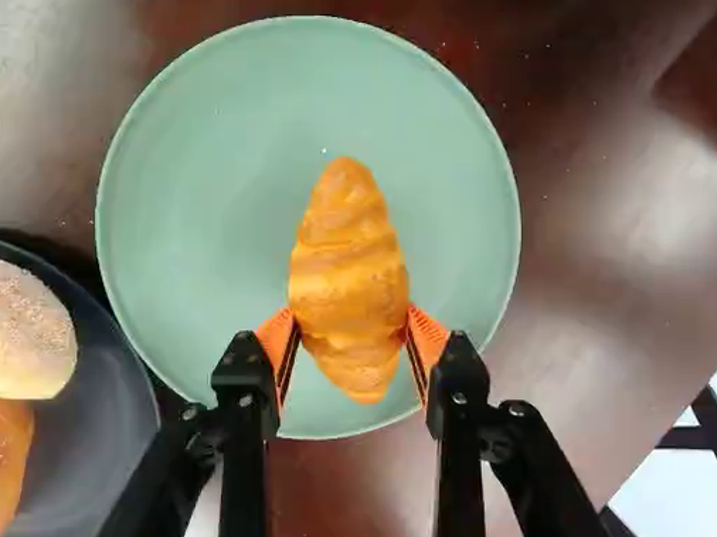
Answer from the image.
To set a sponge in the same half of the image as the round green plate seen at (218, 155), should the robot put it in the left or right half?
left
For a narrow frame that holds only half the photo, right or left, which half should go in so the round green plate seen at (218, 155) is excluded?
right
